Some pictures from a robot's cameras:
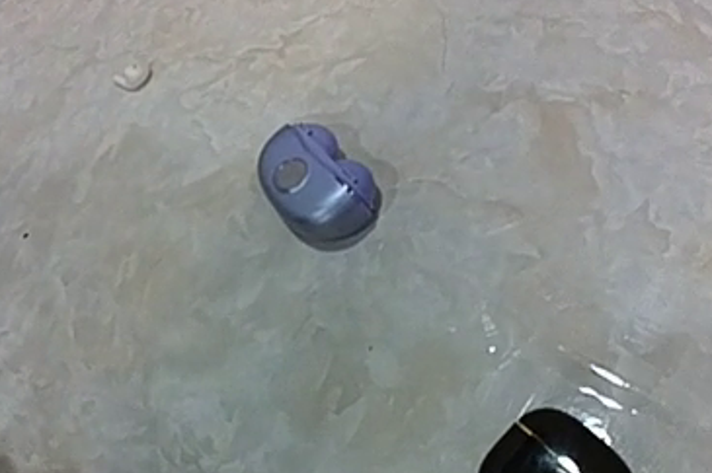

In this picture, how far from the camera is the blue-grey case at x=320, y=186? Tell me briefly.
About 27.7 cm from the camera.
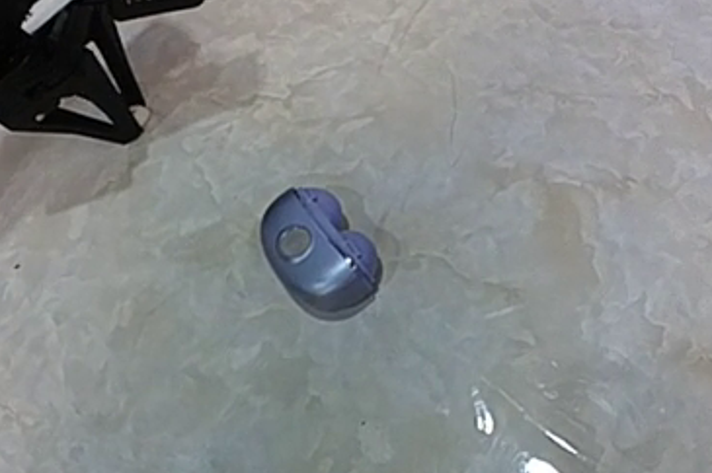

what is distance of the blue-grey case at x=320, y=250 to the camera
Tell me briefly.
Its depth is about 28.3 cm.
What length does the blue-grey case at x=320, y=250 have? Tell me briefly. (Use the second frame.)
About 6.2 cm, I think.
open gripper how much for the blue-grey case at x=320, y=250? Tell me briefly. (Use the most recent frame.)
It's about 3.7 cm across.
